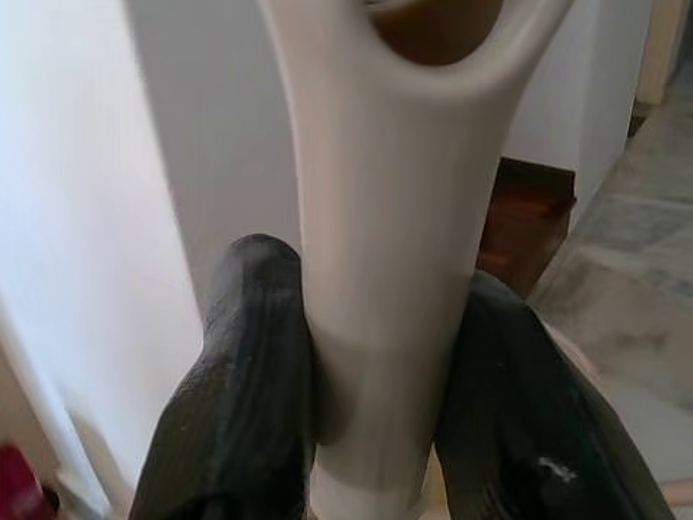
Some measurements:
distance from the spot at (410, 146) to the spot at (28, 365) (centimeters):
85
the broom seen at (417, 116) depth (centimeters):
6
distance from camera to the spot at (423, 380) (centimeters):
8
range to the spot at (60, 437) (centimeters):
83
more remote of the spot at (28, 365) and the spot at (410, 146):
spot at (28, 365)
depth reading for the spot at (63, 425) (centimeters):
80
